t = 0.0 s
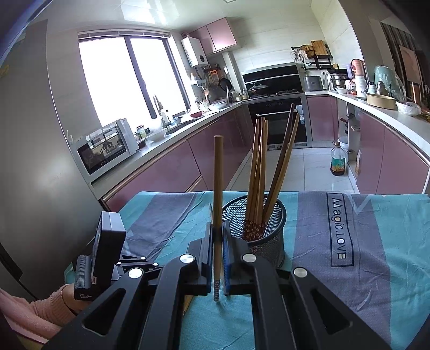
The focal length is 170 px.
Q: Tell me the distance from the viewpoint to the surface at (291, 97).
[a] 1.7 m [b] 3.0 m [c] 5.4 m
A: [a]
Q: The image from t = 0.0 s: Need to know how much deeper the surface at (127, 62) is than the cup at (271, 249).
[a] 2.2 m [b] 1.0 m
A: [b]
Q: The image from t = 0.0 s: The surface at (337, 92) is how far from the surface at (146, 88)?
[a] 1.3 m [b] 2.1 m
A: [b]
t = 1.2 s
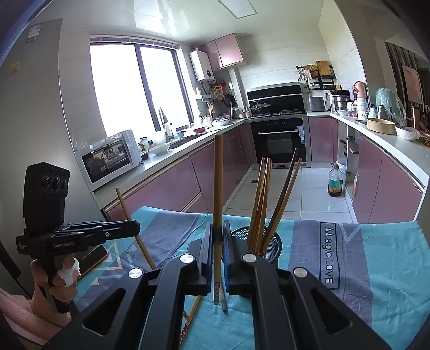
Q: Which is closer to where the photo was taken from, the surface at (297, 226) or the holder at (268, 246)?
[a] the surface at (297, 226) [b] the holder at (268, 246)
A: [b]
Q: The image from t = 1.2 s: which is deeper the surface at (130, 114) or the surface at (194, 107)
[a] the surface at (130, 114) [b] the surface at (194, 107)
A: [b]
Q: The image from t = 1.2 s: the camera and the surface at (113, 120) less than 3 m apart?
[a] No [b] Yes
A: [b]
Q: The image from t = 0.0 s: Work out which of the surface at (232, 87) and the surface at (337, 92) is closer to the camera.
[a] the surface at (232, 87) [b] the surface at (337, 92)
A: [b]
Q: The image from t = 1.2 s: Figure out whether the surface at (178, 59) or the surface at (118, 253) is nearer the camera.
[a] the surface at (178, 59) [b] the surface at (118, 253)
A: [b]
